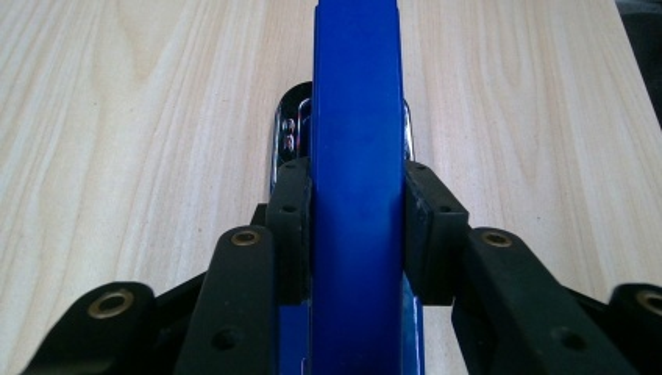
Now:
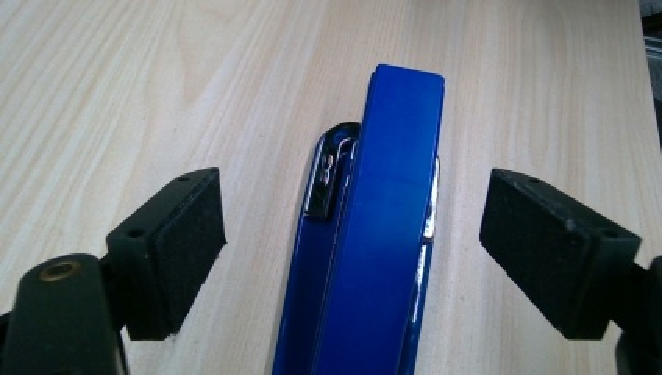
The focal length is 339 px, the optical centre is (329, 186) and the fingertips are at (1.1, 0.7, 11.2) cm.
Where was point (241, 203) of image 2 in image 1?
[214, 172]
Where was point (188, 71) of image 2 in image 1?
[135, 49]
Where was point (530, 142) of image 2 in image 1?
[502, 63]
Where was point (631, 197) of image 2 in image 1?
[612, 99]
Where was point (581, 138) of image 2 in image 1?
[552, 51]
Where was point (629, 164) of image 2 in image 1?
[605, 69]
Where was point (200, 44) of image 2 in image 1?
[144, 20]
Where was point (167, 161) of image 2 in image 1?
[128, 142]
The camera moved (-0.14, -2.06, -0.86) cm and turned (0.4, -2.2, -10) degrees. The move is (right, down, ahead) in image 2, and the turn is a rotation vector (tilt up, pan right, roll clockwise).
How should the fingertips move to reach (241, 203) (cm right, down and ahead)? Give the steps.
Same point in image 1: (214, 172)
Lens distortion: small
Corrected for the turn = (214, 172) rotated by (-0.4, 2.2, 10) degrees = (232, 156)
Parallax in y = 156 - 203 = -47 px
Pixels from centre = 156 - 186 = -30 px
Depth = (focal length · move down - pixels from centre · move ahead) / parallax = (339 · (-2.06) - (-30) · (-0.86)) / (-47) = (-698.34 - 25.8) / (-47) = -724.14 / (-47) = 15.4 cm
Right of the camera = (x - centre x) · depth / focal length = (241 - 329) · 15.4 / 339 = -4.0 cm
Down from the camera = (y - centre y) · depth / focal length = (203 - 186) · 15.4 / 339 = 0.8 cm
Offset = (right, down, depth) - fingertips = (-4.0, 0.8, 15.4) - (1.1, 0.7, 11.2) = (-5.1, 0.1, 4.2) cm
Between the fingers? no
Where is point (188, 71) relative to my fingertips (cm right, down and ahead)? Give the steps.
Same point in image 1: (135, 49)
Lens distortion: small
Corrected for the turn = (135, 49) rotated by (-0.4, 2.2, 10) degrees = (178, 25)
Parallax in y = 25 - 71 = -46 px
Pixels from centre = 25 - 186 = -161 px
Depth = (focal length · move down - pixels from centre · move ahead) / parallax = (339 · (-2.06) - (-161) · (-0.86)) / (-46) = (-698.34 - 138.46) / (-46) = -836.8 / (-46) = 18.2 cm
Right of the camera = (x - centre x) · depth / focal length = (188 - 329) · 18.2 / 339 = -7.6 cm
Down from the camera = (y - centre y) · depth / focal length = (71 - 186) · 18.2 / 339 = -6.2 cm
Offset = (right, down, depth) - fingertips = (-7.6, -6.2, 18.2) - (1.1, 0.7, 11.2) = (-8.7, -6.9, 7.0) cm
Between the fingers? no
